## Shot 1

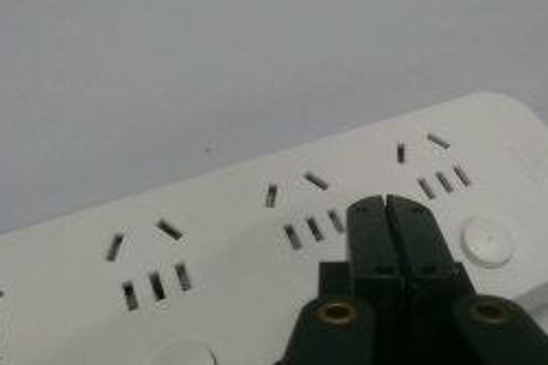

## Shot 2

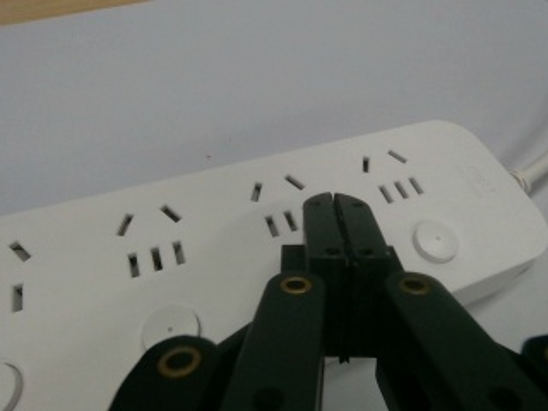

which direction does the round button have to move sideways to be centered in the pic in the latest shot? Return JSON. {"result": "left"}
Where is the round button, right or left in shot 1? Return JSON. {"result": "right"}
